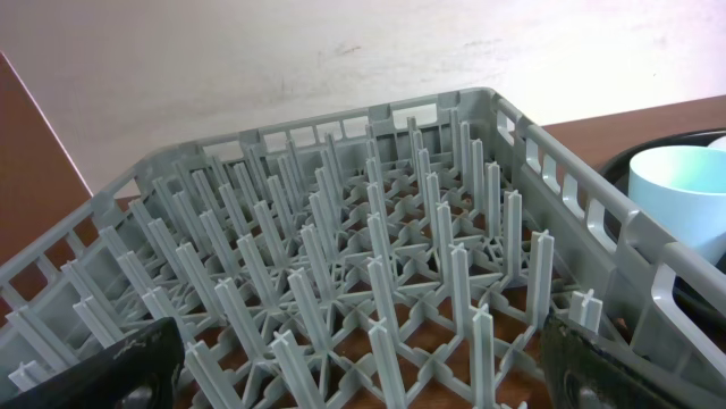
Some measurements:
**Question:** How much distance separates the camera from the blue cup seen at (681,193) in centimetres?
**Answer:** Approximately 25 cm.

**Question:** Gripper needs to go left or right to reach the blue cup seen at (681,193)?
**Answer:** Right.

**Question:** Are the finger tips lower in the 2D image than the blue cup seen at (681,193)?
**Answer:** Yes.

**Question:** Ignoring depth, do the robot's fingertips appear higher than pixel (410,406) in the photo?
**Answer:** Yes.

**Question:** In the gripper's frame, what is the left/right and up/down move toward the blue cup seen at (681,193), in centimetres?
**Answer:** Right 22 cm, then down 3 cm.

